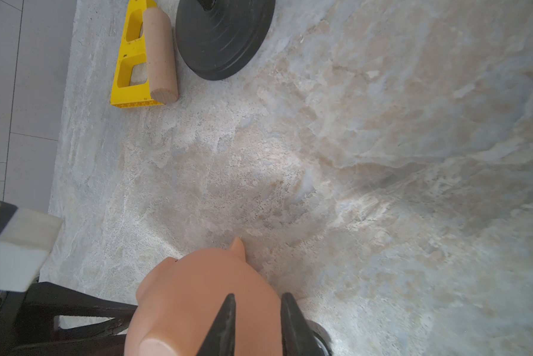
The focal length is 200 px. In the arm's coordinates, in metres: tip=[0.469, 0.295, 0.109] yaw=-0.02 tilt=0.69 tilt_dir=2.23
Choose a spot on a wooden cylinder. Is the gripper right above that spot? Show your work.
Wooden cylinder: at (157, 28)
Spot straight below the gripper: (306, 256)
Error right in the picture: about -0.161 m
Error up in the picture: about 0.228 m
Picture right, in the arm's axes = (cos(yaw), sin(yaw)) = (cos(-0.02), sin(-0.02)) = (1.000, -0.020)
Picture up, in the arm's axes = (-sin(yaw), cos(yaw)) = (0.020, 1.000)
Move = error right * picture right + error up * picture up = -0.161 * (1.000, -0.020) + 0.228 * (0.020, 1.000) = (-0.156, 0.231) m
Target = tip + move = (0.469, 0.295) + (-0.156, 0.231) = (0.313, 0.526) m
Length of the move = sqrt((-0.156)^2 + 0.231^2) = 0.279 m
Lined up (within 0.02 m)? 0.279 >= 0.02, so no
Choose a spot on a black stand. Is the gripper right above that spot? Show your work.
Black stand: at (222, 28)
Spot straight below the gripper: (306, 256)
Error right in the picture: about -0.073 m
Error up in the picture: about 0.201 m
Picture right, in the arm's axes = (cos(yaw), sin(yaw)) = (cos(-0.02), sin(-0.02)) = (1.000, -0.020)
Picture up, in the arm's axes = (-sin(yaw), cos(yaw)) = (0.020, 1.000)
Move = error right * picture right + error up * picture up = -0.073 * (1.000, -0.020) + 0.201 * (0.020, 1.000) = (-0.069, 0.202) m
Target = tip + move = (0.469, 0.295) + (-0.069, 0.202) = (0.400, 0.497) m
Length of the move = sqrt((-0.069)^2 + 0.202^2) = 0.213 m
Lined up (within 0.02 m)? 0.213 >= 0.02, so no
